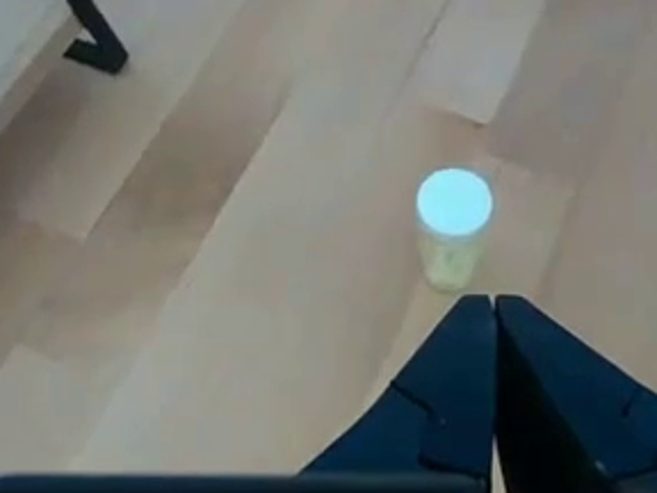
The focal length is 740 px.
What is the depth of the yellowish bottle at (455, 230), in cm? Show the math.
Actual size ≈ 2.2 cm
Edges: (420, 230), (484, 230)
Size in pixels = 484 - 420 = 64 px
Distance from the camera = focal length * actual size / size in pixels = 740 * 2.2 / 64 = 25.4 cm
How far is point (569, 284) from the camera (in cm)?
31.1
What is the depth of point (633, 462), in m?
0.061
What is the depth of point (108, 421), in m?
0.283
